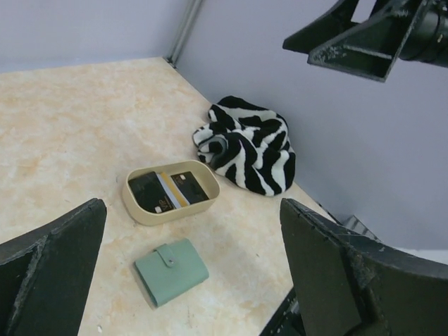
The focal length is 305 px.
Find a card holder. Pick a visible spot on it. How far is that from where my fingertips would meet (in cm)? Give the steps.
Where the fingertips would meet: pixel (191, 206), depth ≈ 14.9 cm
Card holder: pixel (172, 271), depth ≈ 47.7 cm
Ahead = object depth − fingertip depth = 47.7 − 14.9 = 32.8 cm
Right of the fingertips ≈ -3.1 cm
Down from the fingertips ≈ 14.5 cm
Distance = √(ahead² + right² + down²) = √(32.8² + (-3.1)² + 14.5²) = 36.0 cm
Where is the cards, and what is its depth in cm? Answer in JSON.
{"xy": [166, 190], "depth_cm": 57.0}
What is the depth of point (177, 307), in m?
0.461
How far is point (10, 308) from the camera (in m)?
0.072
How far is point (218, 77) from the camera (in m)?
0.943
